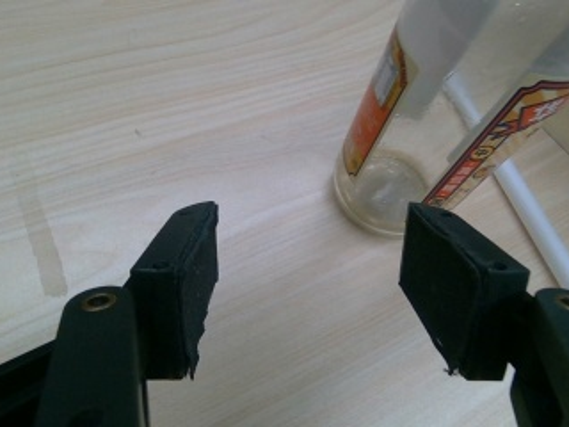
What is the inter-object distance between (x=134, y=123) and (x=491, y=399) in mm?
224

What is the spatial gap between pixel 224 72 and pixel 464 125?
16.2 cm

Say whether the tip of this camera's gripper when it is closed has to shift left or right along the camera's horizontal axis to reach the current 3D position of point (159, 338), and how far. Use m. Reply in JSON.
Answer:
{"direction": "left", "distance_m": 0.033}

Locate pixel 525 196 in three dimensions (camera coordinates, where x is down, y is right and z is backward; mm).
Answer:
(-9, 133, -214)

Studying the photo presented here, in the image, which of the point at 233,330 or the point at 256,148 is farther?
the point at 256,148

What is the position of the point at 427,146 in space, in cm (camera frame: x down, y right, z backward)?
(-2.4, 5.2, -14.2)

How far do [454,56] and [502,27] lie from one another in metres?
0.015

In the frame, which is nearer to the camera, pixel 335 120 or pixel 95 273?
pixel 95 273

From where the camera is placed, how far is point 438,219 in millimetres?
92

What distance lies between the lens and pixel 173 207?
19.2cm

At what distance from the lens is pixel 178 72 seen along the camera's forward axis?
0.777 ft

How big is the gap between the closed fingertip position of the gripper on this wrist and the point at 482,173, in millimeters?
76

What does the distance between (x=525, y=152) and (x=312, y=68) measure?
146 millimetres

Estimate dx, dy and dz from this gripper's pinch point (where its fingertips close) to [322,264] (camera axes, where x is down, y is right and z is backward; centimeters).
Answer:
(1.8, 1.0, -7.6)

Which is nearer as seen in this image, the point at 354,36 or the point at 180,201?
the point at 180,201

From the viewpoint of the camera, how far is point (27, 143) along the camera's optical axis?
0.199m

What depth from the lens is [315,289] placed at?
18.2 centimetres

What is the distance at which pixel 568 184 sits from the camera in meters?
0.236

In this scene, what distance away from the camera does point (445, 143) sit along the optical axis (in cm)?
13.6

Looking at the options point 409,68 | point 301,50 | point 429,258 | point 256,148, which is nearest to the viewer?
point 429,258

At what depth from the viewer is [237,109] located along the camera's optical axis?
0.750 ft

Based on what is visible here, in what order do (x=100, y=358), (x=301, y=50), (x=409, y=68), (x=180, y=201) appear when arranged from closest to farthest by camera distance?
(x=100, y=358), (x=409, y=68), (x=180, y=201), (x=301, y=50)

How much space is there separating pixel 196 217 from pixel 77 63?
195 mm

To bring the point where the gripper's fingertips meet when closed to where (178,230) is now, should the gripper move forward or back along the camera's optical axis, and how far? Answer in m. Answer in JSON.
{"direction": "back", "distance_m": 0.026}

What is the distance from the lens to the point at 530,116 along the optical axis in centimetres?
11.8

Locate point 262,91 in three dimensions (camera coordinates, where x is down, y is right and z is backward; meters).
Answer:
(-0.076, -0.014, -0.239)
